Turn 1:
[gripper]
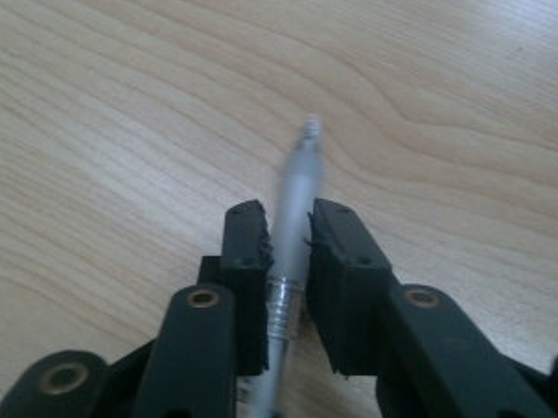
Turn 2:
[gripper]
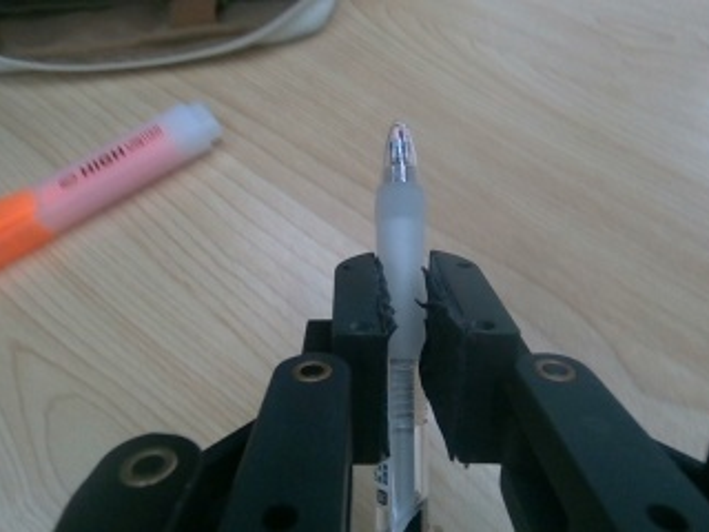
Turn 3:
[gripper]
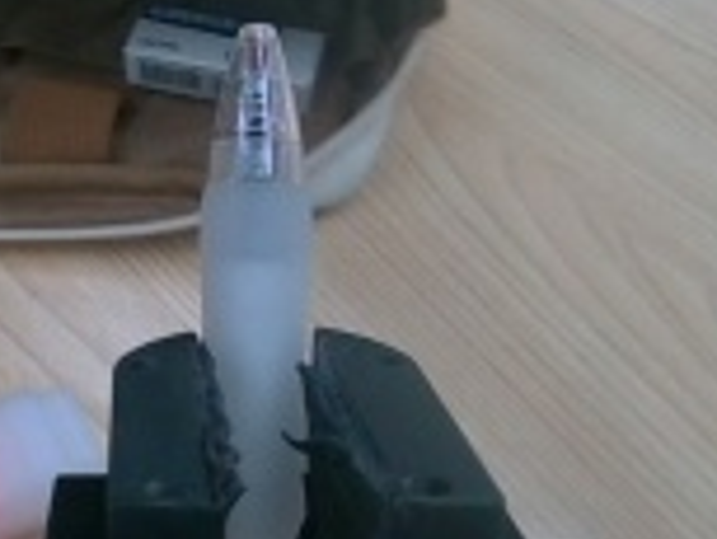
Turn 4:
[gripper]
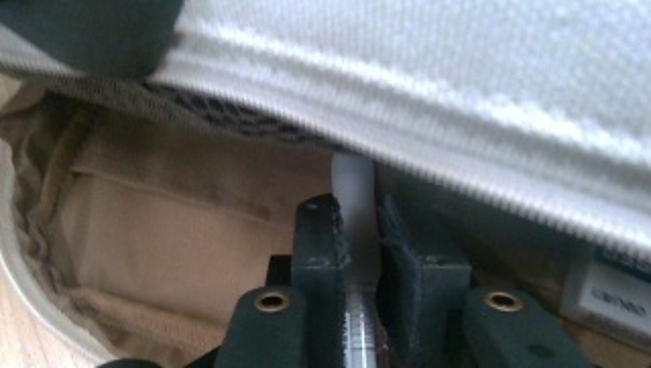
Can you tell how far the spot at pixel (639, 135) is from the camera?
approximately 51 mm
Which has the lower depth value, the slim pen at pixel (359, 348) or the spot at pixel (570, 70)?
the spot at pixel (570, 70)
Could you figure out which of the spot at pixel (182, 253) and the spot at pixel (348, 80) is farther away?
the spot at pixel (182, 253)
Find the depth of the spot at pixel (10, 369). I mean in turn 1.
approximately 100 mm
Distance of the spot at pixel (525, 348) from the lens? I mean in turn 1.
approximately 108 mm
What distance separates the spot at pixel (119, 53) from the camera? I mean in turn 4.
approximately 66 mm
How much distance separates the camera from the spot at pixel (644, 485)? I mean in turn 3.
approximately 198 mm
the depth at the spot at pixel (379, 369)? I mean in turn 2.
approximately 74 mm
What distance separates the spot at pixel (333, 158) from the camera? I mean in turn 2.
approximately 204 mm
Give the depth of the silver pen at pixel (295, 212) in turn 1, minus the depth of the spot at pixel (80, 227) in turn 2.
-104 mm
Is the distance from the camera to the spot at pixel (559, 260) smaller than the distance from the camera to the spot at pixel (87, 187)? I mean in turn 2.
yes
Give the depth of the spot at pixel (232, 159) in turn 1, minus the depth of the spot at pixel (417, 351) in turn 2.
38 mm
